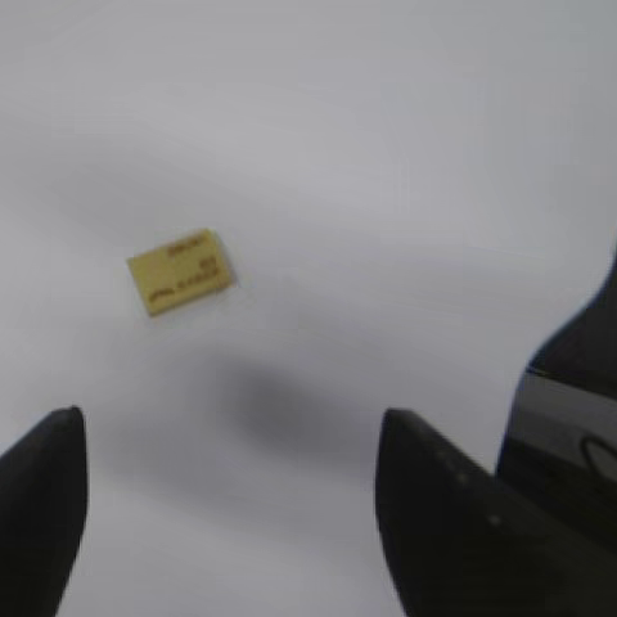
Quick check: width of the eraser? 22 millimeters
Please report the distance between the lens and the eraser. 222 millimeters
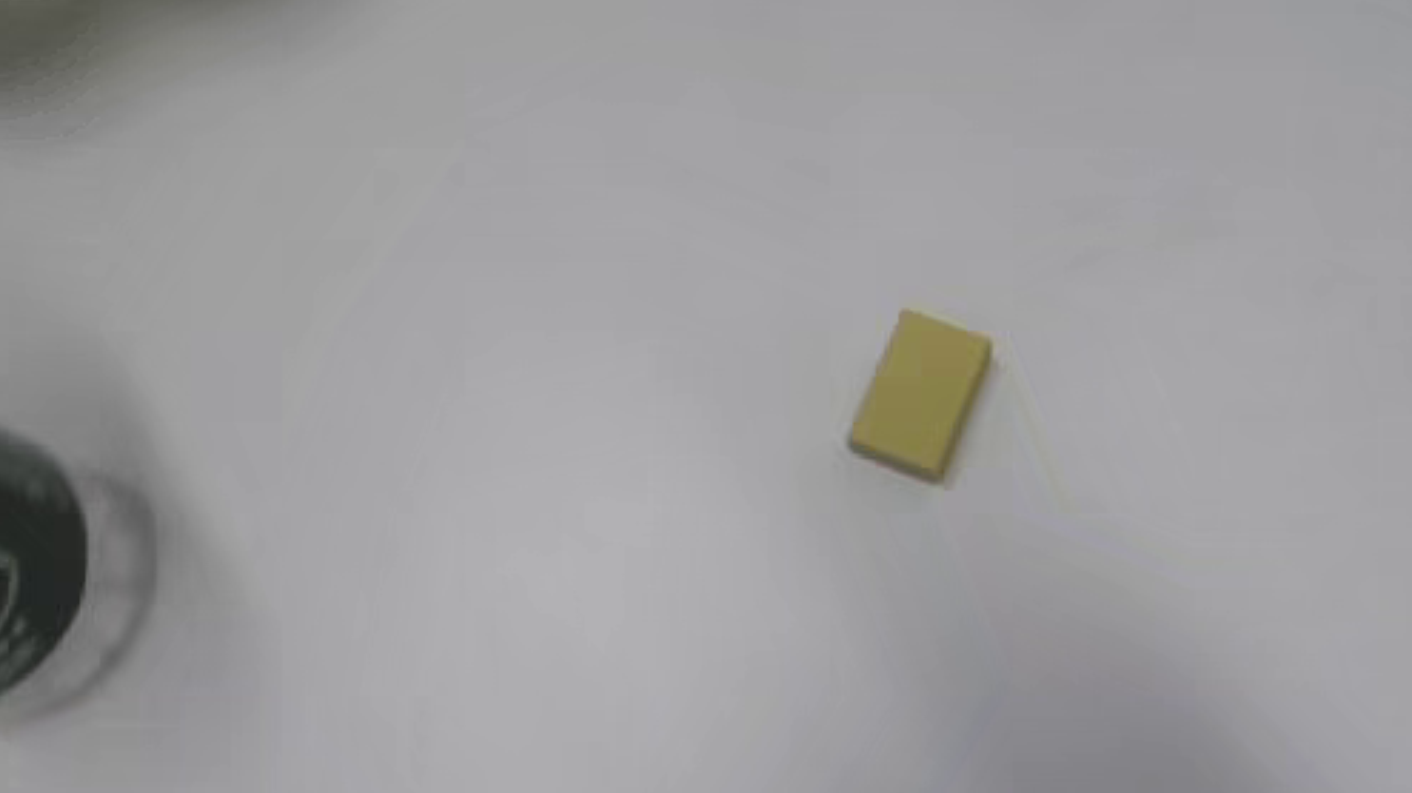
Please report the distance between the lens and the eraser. 292 millimeters
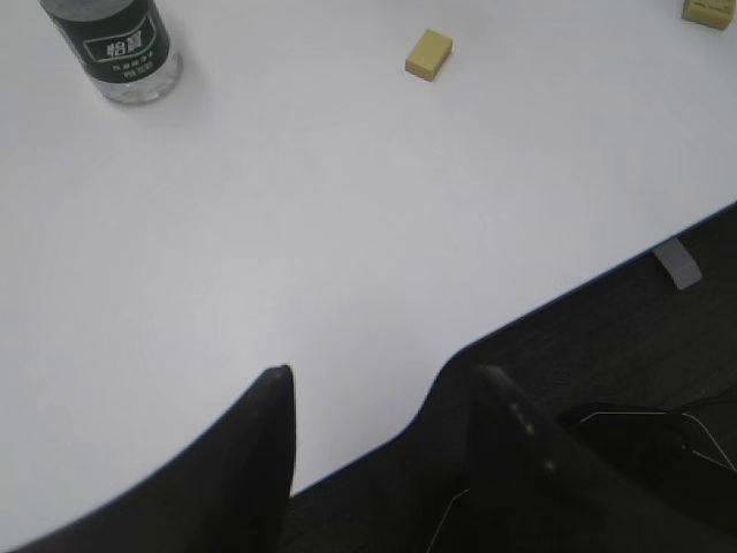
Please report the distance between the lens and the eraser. 385 millimeters
